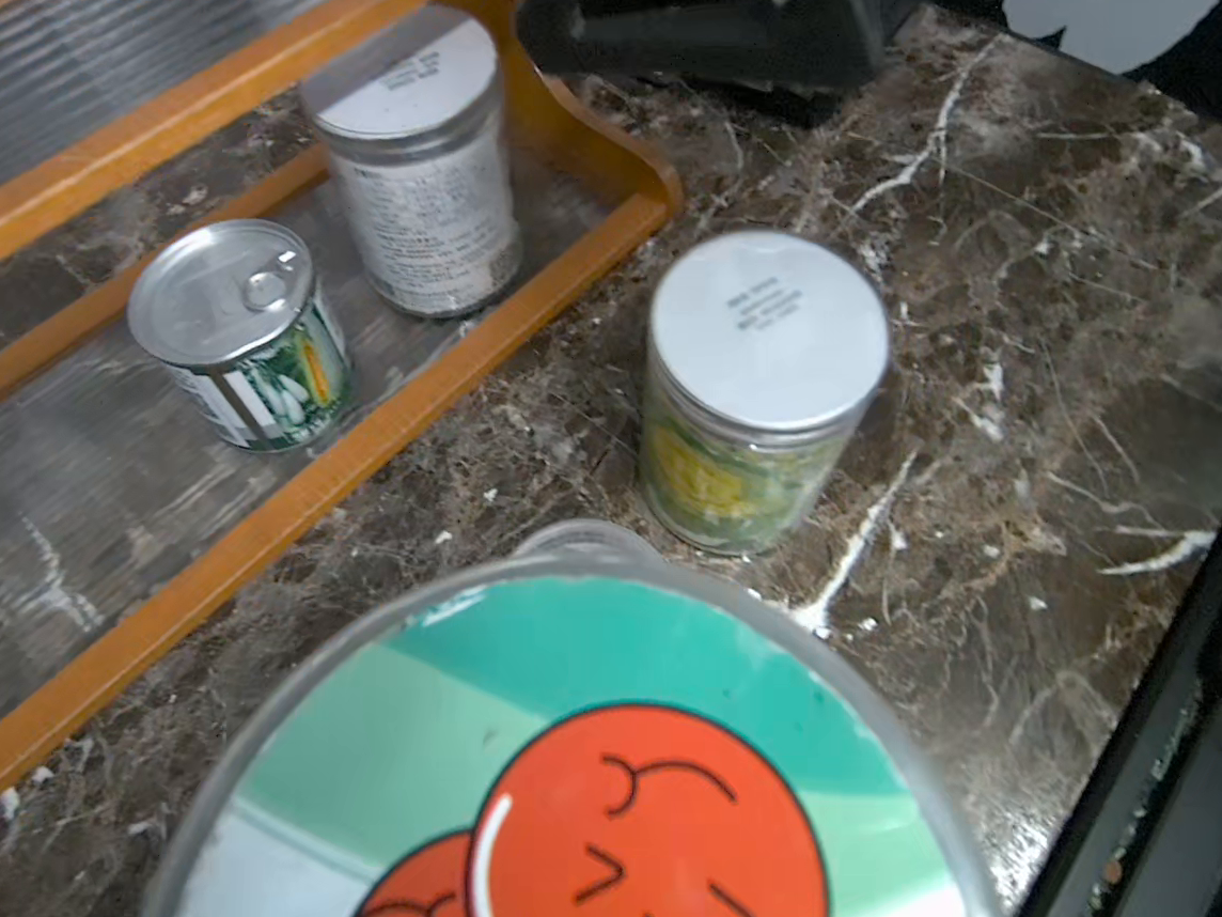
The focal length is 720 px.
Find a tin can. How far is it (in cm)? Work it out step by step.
Position in the image: (229, 317)
Opposite edges: (187, 389), (317, 275)
Size in pixels = sqrt((317 - 187)^2 + (389 - 275)^2) = 173 px
True size ≈ 6.7 cm
Depth = focal length * true size / size in pixels = 720 * 6.7 / 173 = 27.9 cm
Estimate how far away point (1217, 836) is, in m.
0.262
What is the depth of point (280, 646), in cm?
30.8
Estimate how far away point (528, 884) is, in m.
0.061
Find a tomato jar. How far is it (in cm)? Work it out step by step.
Position in the image: (406, 104)
Opposite edges: (343, 197), (503, 139)
Size in pixels = sqrt((503 - 343)^2 + (197 - 139)^2) = 170 px
True size ≈ 7.2 cm
Depth = focal length * true size / size in pixels = 720 * 7.2 / 170 = 30.5 cm
